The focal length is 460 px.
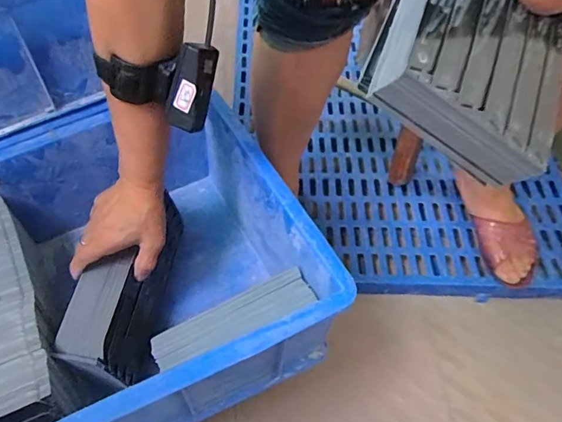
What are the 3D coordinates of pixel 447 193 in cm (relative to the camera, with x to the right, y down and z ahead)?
(29.4, -2.8, 88.1)

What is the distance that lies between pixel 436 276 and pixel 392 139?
0.315m

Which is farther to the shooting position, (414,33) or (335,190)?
(335,190)

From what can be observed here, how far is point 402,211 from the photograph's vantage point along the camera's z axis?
861 mm

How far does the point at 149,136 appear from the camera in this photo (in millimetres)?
434

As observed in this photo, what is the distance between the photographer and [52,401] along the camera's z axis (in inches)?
15.92

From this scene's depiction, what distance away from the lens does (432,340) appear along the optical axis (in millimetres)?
747

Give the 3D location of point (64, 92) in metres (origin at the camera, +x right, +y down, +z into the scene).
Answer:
(-0.261, -0.142, 0.530)

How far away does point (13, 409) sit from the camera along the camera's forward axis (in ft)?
1.270

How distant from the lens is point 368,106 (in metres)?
1.012

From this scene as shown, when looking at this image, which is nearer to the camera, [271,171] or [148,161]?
[148,161]

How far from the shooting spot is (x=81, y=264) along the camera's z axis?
46.9 centimetres

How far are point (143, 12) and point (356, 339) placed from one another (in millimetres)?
567

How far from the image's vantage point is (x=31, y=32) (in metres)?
0.466

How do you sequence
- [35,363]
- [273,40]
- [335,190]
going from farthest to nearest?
1. [335,190]
2. [273,40]
3. [35,363]

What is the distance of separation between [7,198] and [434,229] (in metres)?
0.677

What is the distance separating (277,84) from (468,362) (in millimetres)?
509

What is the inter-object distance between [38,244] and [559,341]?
81.0 centimetres

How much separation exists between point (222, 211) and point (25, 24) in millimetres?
333

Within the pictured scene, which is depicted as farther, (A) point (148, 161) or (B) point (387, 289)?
(B) point (387, 289)

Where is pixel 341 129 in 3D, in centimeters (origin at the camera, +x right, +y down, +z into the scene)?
(11.8, -16.5, 98.6)

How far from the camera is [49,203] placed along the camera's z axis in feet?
1.902

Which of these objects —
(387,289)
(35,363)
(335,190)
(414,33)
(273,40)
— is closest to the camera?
(414,33)
